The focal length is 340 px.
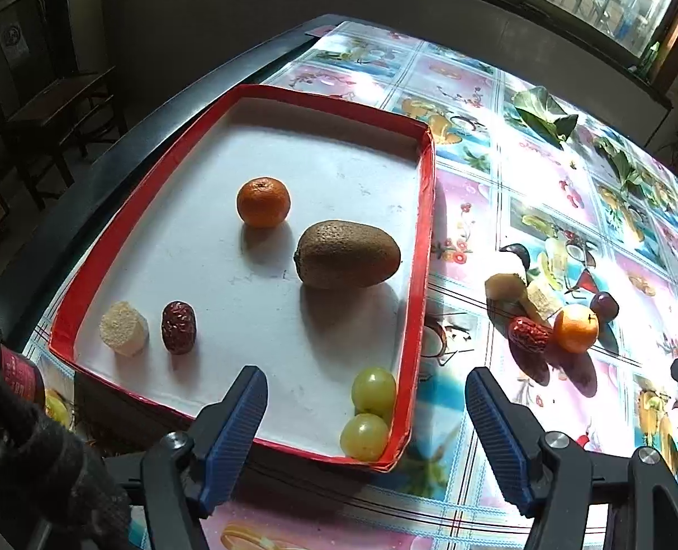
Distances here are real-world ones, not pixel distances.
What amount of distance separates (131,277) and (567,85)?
4.829 feet

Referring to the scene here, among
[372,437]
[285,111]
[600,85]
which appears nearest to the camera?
[372,437]

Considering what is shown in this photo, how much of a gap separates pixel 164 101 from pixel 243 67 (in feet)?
5.096

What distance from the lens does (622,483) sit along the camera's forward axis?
0.166 ft

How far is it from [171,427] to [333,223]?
0.144 metres

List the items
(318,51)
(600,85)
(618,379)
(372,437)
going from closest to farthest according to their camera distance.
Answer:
(372,437), (618,379), (318,51), (600,85)

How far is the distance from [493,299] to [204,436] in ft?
0.680

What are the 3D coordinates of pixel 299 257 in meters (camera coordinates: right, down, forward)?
(-0.022, -0.010, 0.188)

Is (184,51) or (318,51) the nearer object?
(318,51)

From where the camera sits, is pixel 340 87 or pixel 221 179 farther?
pixel 340 87

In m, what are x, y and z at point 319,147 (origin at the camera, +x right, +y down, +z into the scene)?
(-0.019, -0.114, 0.293)

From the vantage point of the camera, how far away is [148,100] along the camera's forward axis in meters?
1.521

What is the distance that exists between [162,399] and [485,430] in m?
0.159

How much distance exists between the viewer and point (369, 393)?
16.3cm

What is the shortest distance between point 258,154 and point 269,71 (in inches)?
7.52

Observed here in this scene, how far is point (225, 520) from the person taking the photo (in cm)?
13.2

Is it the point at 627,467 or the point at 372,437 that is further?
the point at 372,437

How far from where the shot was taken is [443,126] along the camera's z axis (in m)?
0.355

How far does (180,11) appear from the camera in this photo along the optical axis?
3.593 feet

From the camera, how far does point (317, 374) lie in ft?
0.600

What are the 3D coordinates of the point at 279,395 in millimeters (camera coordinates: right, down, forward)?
(-32, 64, 173)

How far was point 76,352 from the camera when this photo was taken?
161 mm

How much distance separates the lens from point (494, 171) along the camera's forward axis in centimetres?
31.8
